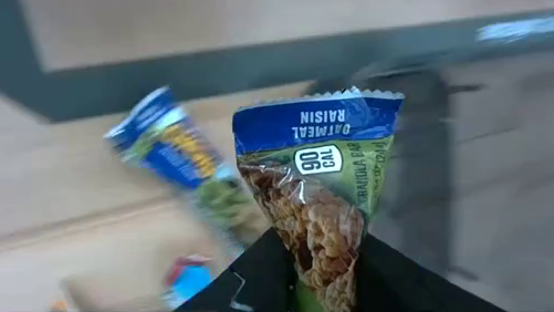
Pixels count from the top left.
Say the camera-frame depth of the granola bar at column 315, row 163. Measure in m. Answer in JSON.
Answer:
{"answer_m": 0.08}
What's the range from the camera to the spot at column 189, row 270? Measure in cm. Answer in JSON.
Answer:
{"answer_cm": 19}
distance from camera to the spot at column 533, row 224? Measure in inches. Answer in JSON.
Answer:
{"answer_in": 12}
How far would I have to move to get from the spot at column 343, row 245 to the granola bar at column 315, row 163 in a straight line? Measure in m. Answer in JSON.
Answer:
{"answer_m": 0.02}
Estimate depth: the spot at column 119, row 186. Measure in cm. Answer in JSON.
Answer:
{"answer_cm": 20}
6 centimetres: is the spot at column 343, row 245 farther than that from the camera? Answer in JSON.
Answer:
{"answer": true}
